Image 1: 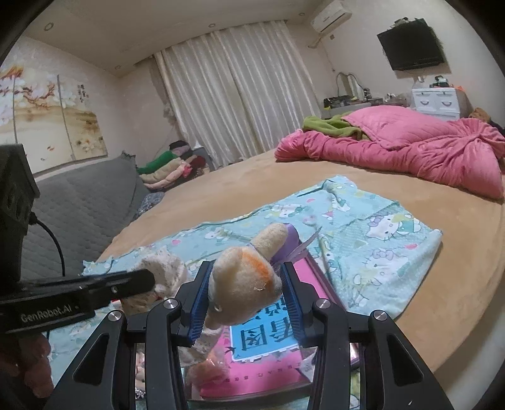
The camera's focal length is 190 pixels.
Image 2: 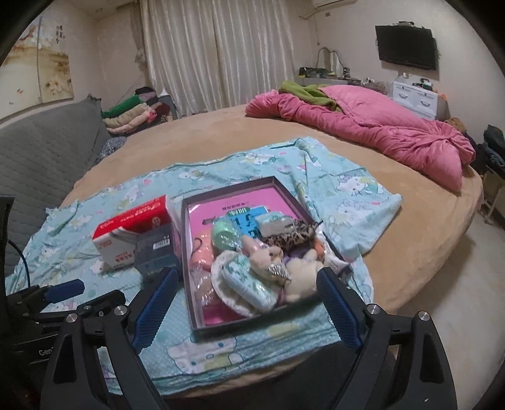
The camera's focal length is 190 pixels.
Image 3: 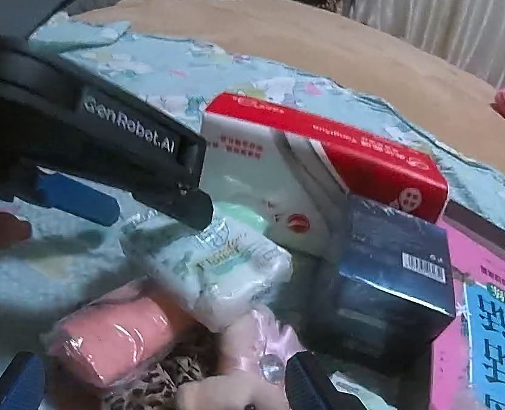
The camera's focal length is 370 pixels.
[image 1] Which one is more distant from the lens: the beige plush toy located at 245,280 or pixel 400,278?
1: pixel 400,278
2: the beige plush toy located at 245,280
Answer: 1
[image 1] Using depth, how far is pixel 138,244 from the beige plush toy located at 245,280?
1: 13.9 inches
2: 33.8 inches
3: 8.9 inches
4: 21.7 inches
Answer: 2
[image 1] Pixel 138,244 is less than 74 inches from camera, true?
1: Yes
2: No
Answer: 1
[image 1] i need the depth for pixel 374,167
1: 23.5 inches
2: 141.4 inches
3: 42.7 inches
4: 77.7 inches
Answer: 1
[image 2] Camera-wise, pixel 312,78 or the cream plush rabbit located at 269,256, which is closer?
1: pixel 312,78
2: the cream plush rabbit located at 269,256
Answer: 2
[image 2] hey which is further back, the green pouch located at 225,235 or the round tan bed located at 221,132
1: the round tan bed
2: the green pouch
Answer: 1
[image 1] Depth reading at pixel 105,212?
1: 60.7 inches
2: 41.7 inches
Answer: 2
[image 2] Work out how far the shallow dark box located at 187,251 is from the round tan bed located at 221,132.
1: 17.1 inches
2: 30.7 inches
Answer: 2
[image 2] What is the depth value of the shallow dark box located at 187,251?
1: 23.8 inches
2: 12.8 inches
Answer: 2
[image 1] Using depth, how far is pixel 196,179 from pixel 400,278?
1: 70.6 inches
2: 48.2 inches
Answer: 1
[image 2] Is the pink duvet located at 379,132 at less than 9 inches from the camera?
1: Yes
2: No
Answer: 2
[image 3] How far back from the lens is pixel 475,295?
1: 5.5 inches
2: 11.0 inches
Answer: 2
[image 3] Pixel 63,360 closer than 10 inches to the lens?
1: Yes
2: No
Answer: 1
